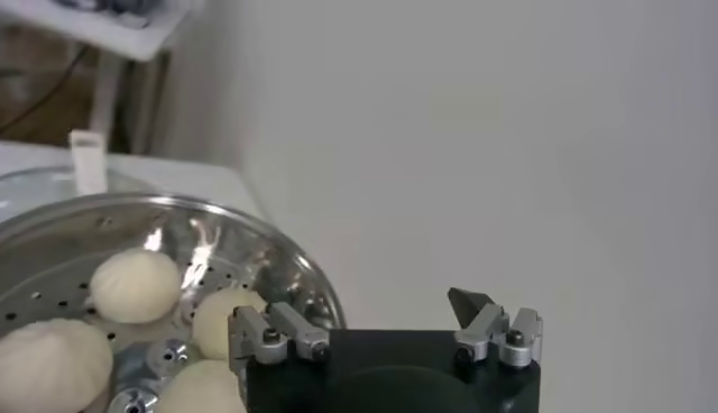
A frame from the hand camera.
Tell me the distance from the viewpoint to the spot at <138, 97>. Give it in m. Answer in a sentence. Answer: Measured from the camera, the spot at <138, 97> is 1.509 metres away.
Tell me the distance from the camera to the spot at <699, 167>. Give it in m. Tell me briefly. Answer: The depth of the spot at <699, 167> is 0.285 metres.
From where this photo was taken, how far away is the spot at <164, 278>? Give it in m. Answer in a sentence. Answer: The estimated depth of the spot at <164, 278> from the camera is 0.354 metres.
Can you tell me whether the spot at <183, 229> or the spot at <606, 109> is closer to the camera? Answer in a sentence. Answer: Of the spot at <606, 109> and the spot at <183, 229>, the one nearer the lens is the spot at <606, 109>.
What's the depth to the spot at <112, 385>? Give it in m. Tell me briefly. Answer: The depth of the spot at <112, 385> is 0.291 metres.
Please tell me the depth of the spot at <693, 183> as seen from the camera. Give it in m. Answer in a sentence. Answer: From the look of it, the spot at <693, 183> is 0.288 metres from the camera.
